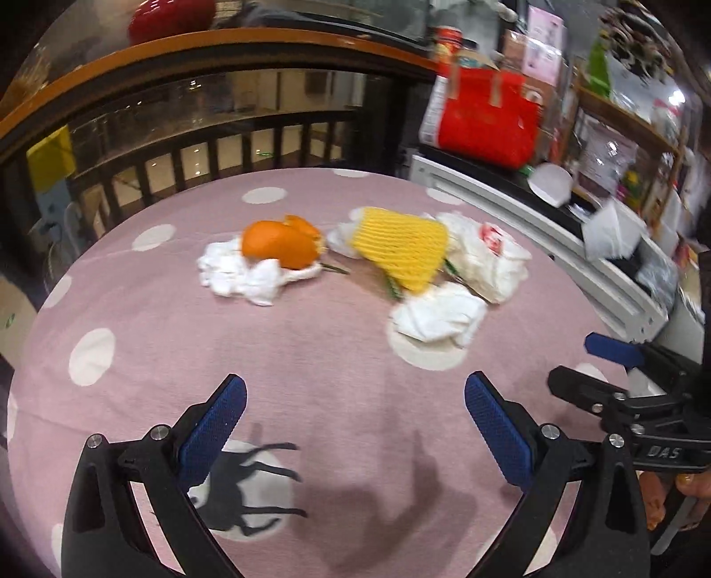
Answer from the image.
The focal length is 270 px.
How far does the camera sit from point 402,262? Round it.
0.23 meters.
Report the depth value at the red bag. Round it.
0.49 meters.
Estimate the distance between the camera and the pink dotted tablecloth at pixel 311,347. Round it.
0.20 meters.
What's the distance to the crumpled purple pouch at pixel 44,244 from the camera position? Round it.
I'd need a view that shows the crumpled purple pouch, and this one doesn't.
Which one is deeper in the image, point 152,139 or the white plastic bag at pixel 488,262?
Point 152,139.
